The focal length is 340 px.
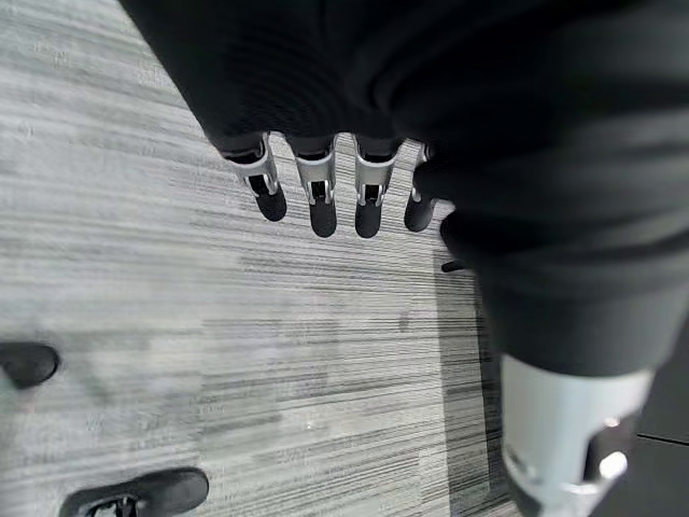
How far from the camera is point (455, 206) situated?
0.064 meters

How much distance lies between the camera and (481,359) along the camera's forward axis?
0.899m

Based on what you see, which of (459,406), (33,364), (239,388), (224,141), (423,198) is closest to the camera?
(224,141)

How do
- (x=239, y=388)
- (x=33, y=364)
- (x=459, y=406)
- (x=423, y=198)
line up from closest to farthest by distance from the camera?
(x=423, y=198) < (x=33, y=364) < (x=239, y=388) < (x=459, y=406)

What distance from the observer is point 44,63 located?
0.501 meters

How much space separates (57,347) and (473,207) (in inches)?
23.31

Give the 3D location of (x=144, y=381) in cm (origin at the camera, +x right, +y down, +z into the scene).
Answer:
(-31.0, 15.6, 50.7)

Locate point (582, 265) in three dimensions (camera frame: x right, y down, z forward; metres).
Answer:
(0.034, -0.002, 0.050)

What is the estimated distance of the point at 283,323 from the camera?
2.019 ft

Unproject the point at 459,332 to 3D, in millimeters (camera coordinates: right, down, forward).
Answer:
(276, 139, 859)

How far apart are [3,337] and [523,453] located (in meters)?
0.607

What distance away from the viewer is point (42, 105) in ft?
1.616

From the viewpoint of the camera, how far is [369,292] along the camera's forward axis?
0.720 metres

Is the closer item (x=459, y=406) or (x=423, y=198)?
(x=423, y=198)

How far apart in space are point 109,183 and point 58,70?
7.43 inches

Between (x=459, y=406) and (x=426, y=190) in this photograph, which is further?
(x=459, y=406)

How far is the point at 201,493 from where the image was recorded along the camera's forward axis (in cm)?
49.7

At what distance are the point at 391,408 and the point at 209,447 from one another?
1.188 feet

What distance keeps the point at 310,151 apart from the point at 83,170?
1.780ft

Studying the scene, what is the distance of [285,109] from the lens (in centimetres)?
8.1

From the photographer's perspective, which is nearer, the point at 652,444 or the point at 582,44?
the point at 582,44

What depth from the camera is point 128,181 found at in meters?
0.527

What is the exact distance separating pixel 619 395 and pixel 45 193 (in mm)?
653
